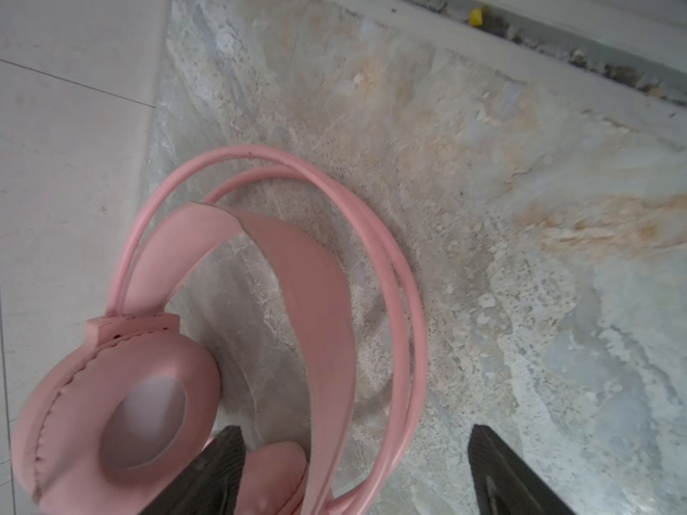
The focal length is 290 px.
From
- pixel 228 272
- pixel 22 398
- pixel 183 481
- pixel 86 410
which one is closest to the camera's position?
pixel 183 481

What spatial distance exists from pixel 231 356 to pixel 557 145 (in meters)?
0.218

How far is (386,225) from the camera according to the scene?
0.137 m

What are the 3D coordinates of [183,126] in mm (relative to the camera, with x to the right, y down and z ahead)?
(-107, -82, 205)

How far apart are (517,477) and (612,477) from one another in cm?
7.8

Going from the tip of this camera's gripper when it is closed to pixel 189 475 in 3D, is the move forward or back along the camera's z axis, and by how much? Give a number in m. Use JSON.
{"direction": "back", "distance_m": 0.020}

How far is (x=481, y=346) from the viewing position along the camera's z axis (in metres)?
0.121

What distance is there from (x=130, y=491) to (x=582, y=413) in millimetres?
236

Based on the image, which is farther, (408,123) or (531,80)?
(408,123)

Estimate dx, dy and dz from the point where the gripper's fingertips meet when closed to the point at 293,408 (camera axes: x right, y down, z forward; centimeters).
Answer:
(-3.5, 3.6, 9.4)

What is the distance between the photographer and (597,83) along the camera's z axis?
0.097m

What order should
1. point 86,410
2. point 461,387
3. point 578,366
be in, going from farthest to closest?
point 86,410
point 461,387
point 578,366

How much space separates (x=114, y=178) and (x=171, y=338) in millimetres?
151

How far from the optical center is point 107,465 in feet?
0.511

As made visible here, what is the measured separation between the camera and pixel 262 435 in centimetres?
20.4

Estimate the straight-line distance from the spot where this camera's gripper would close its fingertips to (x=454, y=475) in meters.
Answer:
0.079

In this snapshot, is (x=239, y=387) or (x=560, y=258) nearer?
(x=560, y=258)

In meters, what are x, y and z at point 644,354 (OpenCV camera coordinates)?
(0.104, 0.031, 0.094)

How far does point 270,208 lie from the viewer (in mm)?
174

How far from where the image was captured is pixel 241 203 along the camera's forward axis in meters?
0.186

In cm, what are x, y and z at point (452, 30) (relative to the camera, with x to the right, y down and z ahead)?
(4.3, -8.2, 11.7)

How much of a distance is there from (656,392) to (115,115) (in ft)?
1.127

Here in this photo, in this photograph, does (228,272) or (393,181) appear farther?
(228,272)

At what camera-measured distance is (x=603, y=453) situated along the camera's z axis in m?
0.102

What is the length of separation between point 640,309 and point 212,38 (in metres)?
0.240

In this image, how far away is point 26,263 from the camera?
23.8 cm

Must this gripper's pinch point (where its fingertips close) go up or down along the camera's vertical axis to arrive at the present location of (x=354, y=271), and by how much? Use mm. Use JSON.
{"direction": "up", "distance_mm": 49}
